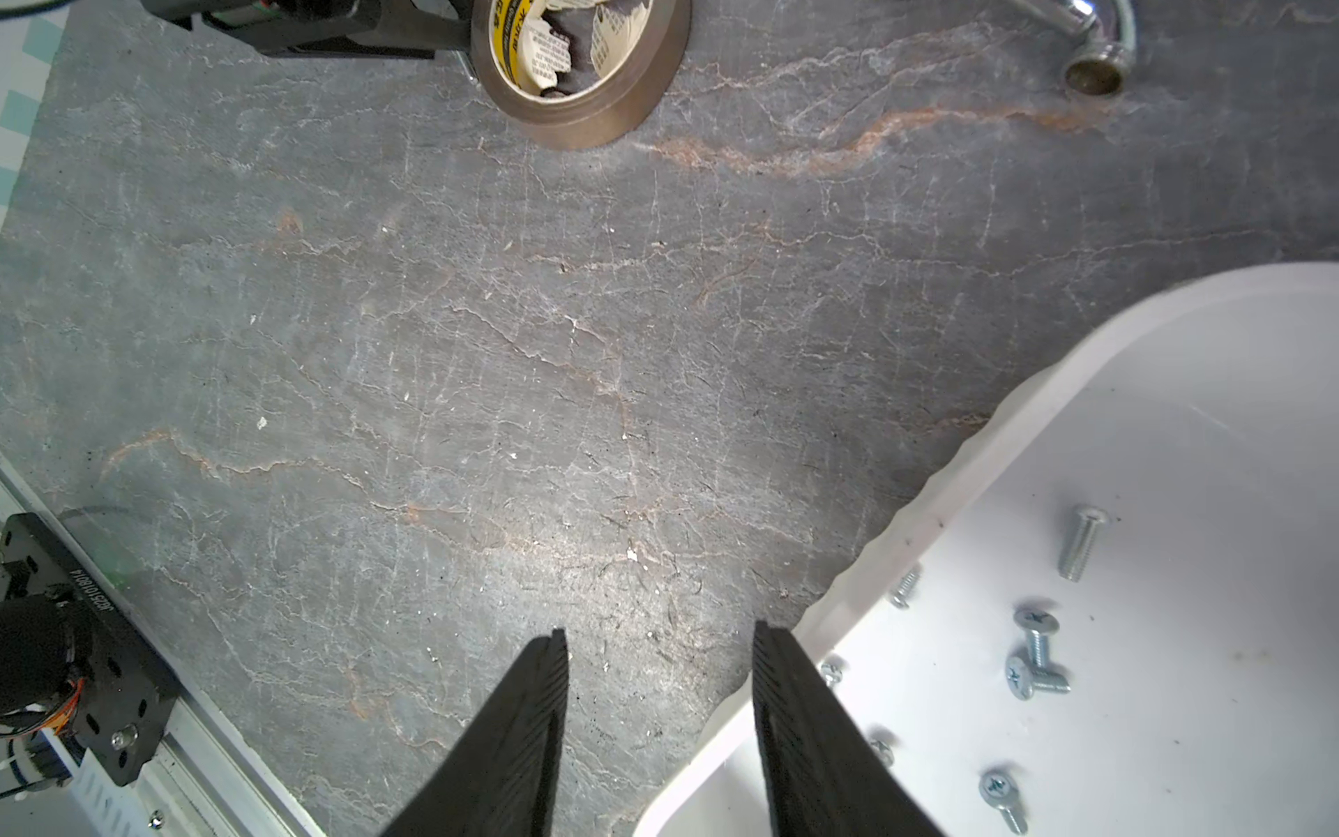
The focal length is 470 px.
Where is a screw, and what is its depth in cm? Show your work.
Pixel: (1095, 518)
Edge pixels: (1061, 575), (1096, 507)
Size in the image = sqrt((1096 - 1061)^2 + (575 - 507)^2) = 76 px
Physical size: about 2.3 cm
Distance from the camera = focal length * physical size / size in the image = 470 * 2.3 / 76 = 14.2 cm
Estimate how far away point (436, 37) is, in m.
0.206
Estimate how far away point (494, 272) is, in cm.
23.2
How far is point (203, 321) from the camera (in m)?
0.293
